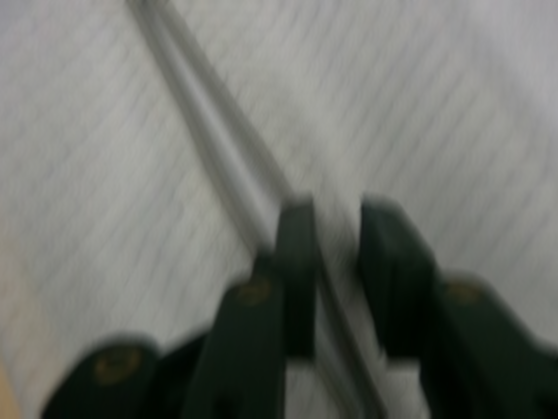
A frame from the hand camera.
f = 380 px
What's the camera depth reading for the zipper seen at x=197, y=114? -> That's 13.2 cm.
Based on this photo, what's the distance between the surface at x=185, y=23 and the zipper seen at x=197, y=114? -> Roughly 3.5 cm in a straight line.
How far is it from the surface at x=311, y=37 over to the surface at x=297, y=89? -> Best guess: 2.0 cm.
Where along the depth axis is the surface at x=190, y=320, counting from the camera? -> Maybe 11.5 cm.
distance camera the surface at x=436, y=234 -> Somewhere near 12.4 cm.
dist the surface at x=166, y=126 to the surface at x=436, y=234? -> I get 10.0 cm.
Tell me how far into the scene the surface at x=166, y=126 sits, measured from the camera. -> It's about 13.4 cm away.
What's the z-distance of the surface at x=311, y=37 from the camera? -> Its depth is about 14.0 cm.
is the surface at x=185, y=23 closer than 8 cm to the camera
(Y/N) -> N
